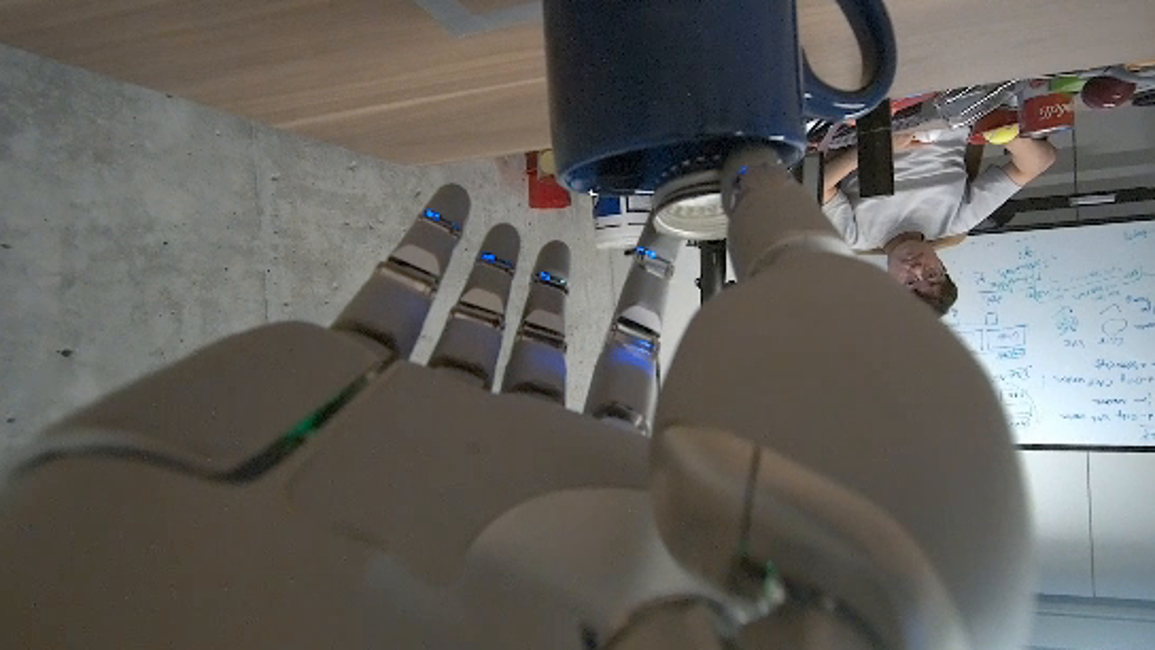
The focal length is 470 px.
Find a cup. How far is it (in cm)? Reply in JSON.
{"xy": [667, 22], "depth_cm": 12.2}
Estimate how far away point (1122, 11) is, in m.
0.305
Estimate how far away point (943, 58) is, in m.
0.359
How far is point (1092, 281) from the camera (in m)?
1.755
